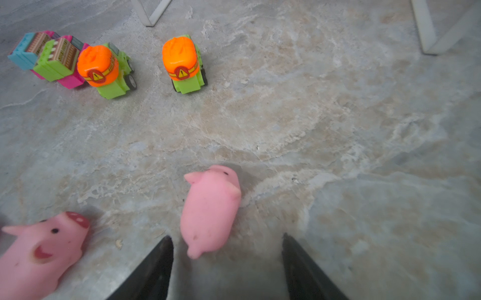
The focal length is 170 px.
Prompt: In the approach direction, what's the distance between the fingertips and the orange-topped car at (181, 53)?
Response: 3.1 in

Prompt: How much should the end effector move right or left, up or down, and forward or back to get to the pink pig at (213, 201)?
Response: Left by 0.3 in; up by 0.9 in; forward by 0.3 in

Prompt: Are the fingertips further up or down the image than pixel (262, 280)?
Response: Up

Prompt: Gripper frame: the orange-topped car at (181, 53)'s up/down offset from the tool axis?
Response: Up by 3.6 in

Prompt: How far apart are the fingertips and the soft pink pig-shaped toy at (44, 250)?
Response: 3.8 in

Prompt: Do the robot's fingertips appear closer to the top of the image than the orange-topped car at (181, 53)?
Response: No

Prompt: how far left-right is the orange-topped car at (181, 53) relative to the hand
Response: Left by 1.3 in

